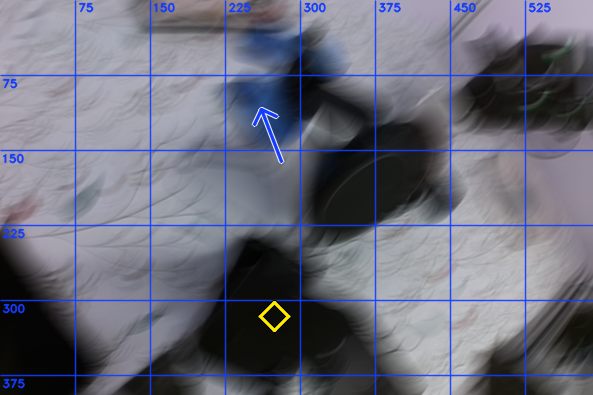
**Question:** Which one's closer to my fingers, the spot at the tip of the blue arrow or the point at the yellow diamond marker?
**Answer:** The point at the yellow diamond marker.

